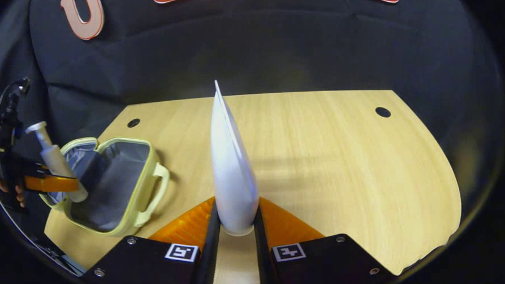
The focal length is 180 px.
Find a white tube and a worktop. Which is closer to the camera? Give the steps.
White tube: at (229, 166), depth ~ 10.2 cm
Worktop: at (333, 166), depth ~ 33.7 cm
Depths: 10.2 < 33.7
Answer: white tube
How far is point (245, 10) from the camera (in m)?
0.361
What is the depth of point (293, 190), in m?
0.314
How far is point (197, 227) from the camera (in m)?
0.094
